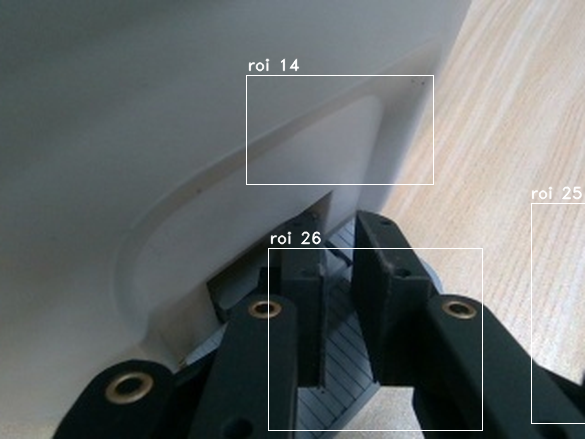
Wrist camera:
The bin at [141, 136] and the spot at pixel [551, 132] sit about 182 mm from each other.
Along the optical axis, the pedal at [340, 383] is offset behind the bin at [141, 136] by 42 mm.
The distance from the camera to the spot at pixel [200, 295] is 83 mm.
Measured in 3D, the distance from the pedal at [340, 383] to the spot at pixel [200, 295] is 37 mm.
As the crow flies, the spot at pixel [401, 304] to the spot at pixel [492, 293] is 69 mm.
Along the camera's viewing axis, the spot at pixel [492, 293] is 123 mm out.
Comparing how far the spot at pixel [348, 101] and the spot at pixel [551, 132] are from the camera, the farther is the spot at pixel [551, 132].
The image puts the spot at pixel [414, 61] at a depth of 75 mm.
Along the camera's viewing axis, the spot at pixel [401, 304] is 71 mm out.
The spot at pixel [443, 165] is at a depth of 157 mm.
